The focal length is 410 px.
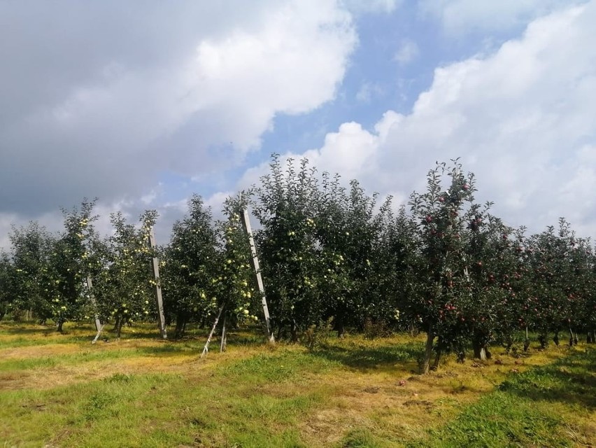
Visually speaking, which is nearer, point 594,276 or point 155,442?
point 155,442

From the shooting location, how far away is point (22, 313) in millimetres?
45031

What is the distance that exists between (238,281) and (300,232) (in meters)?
4.02

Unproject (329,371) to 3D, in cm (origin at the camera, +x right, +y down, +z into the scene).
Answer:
(96, 444, 1245)

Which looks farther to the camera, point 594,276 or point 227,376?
point 594,276

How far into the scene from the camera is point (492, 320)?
40.5ft

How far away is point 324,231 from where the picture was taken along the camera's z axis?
20125 millimetres

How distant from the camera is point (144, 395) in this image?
31.4 ft

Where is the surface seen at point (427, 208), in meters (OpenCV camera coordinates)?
(3.95, -0.48, 12.56)

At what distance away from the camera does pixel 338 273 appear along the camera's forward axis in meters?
20.1

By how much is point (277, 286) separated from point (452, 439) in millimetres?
11558

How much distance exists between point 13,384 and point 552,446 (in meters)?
12.6

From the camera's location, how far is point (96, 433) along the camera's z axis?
7.16 m

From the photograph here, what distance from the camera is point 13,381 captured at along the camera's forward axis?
37.9 feet

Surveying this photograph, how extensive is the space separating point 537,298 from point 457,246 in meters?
7.99

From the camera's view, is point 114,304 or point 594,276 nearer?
point 114,304

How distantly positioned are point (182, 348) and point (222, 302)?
3.78 m

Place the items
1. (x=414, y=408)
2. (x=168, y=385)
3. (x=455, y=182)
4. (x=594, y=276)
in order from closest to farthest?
(x=414, y=408) < (x=168, y=385) < (x=455, y=182) < (x=594, y=276)

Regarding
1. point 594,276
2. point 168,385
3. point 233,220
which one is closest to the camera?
point 168,385

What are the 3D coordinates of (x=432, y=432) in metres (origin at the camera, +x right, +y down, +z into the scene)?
(2.38, 3.69, 7.30)

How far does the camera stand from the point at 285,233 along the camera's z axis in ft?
60.2

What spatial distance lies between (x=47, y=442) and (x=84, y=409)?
1554 millimetres

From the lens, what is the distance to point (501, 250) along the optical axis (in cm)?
1678
